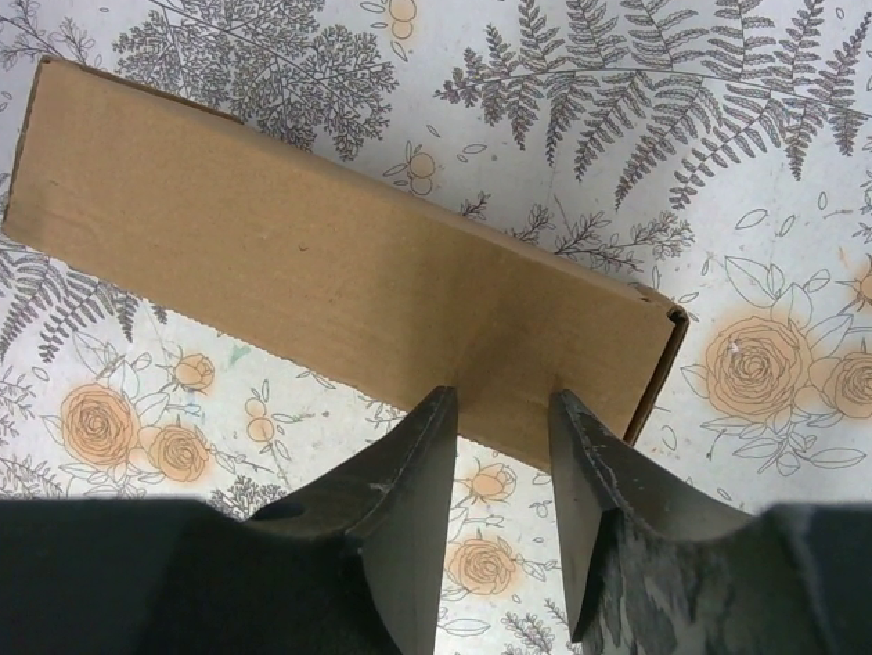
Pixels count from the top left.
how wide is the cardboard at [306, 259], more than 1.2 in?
Yep.
